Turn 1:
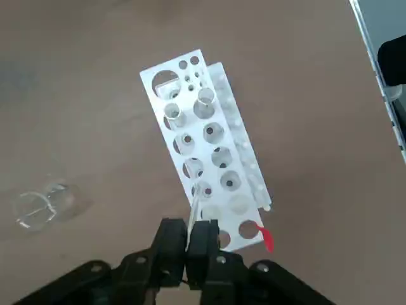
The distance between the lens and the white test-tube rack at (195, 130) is 26.5 cm.
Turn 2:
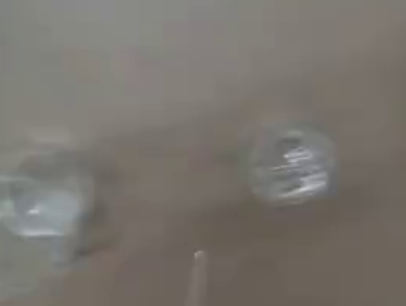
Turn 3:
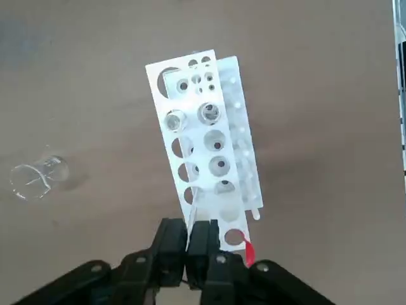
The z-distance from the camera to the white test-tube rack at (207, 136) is 25.6 cm.
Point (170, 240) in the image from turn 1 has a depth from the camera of 11.9 cm.
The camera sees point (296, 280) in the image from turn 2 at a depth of 48.5 cm.
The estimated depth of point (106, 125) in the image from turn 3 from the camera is 35.5 cm.
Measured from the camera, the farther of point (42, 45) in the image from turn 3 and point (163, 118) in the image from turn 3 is point (42, 45) in the image from turn 3.
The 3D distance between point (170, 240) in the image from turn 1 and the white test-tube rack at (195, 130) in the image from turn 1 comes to 16.1 cm.
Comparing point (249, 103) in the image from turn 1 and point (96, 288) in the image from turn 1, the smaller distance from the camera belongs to point (96, 288) in the image from turn 1.
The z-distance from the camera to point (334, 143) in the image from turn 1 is 36.8 cm.
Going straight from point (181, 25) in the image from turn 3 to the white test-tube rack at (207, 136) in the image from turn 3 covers 16.6 cm.
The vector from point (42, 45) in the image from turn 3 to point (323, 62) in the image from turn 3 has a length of 37.9 cm.
